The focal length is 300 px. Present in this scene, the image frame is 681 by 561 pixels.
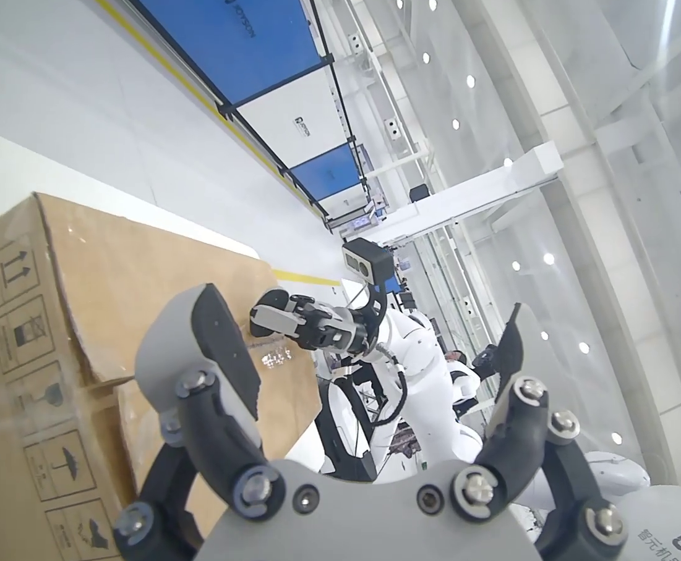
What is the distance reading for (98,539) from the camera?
0.15m

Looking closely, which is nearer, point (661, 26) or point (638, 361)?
point (661, 26)

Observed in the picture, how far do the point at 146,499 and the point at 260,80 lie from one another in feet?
10.17

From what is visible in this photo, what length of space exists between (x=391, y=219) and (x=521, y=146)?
2.60 metres

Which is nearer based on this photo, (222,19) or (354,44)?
(222,19)

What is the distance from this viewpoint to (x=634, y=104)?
3.40 metres

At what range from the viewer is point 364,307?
397 millimetres

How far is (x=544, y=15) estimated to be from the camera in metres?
4.02

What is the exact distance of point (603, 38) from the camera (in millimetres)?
3402

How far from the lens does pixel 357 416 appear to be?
202.2cm

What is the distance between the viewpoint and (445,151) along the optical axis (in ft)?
20.61

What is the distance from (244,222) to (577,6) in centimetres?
535.0

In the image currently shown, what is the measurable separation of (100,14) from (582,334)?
7.00m

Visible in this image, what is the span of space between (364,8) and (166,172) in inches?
276.26

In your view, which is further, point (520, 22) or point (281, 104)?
point (520, 22)

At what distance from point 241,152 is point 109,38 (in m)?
1.33

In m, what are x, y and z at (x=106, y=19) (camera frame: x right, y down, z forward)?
(-1.229, -1.362, 1.558)

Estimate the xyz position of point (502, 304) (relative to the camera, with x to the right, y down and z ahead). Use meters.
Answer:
(3.729, 0.552, 6.458)

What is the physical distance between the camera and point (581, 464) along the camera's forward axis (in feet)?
0.21

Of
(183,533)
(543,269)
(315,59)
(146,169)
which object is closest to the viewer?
(183,533)

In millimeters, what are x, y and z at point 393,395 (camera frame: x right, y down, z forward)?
(82, 177, 441)

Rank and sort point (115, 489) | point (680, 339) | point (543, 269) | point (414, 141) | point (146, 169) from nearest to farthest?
1. point (115, 489)
2. point (146, 169)
3. point (680, 339)
4. point (543, 269)
5. point (414, 141)

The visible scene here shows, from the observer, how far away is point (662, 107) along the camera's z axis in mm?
3099
